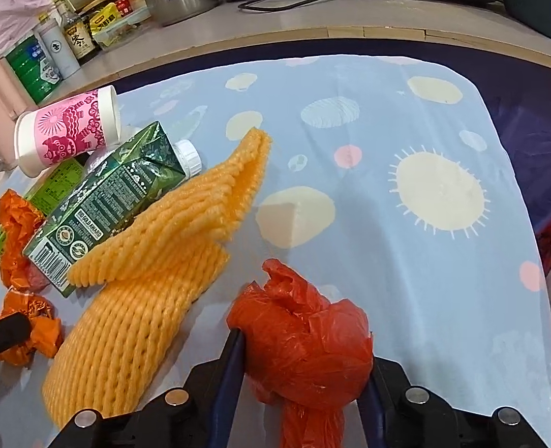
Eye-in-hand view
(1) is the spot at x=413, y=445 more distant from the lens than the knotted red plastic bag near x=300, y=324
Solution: Nope
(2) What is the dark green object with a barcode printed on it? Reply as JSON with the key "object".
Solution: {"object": "box"}
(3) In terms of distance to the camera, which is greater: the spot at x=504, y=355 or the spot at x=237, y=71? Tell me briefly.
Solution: Looks like the spot at x=237, y=71.
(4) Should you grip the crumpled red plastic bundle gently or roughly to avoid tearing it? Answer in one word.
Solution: Gently
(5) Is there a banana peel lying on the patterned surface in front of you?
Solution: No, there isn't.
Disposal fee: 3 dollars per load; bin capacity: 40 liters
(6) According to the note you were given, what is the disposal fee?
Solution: 3 dollars per load
